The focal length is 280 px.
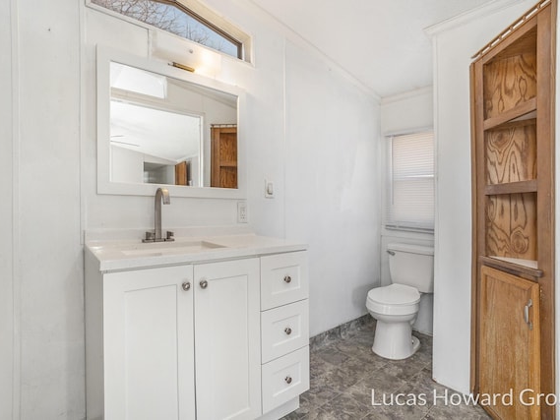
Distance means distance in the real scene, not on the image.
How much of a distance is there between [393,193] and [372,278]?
0.89m

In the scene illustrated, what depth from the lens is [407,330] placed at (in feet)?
7.16

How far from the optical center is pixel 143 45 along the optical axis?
1461 mm

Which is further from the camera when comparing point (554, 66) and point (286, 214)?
point (286, 214)

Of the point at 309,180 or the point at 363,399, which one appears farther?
the point at 309,180

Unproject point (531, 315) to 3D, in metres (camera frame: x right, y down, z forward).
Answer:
(1.07, 0.45, 1.20)

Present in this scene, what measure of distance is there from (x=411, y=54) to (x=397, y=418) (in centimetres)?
246

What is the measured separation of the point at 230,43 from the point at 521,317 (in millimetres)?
2199

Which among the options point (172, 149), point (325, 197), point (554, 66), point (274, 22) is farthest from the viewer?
point (325, 197)

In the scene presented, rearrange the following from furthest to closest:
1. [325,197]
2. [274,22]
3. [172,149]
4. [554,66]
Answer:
[325,197] → [274,22] → [172,149] → [554,66]

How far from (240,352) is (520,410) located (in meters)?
1.28

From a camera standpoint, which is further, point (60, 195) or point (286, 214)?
point (286, 214)

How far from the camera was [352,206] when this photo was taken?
8.59 feet

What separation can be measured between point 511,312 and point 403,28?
1.85 m

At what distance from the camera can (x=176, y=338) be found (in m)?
1.08

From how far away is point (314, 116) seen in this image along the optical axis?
228 centimetres

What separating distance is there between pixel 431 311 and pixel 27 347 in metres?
2.76

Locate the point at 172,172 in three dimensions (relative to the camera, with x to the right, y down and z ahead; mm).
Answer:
(-595, -208, 1562)

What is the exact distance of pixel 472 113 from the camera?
1.64m

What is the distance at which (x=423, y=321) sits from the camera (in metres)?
2.54

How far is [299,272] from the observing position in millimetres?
1485

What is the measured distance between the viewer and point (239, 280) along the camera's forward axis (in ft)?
4.11

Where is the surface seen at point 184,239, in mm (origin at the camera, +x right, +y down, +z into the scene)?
(-524, 162, 1546)
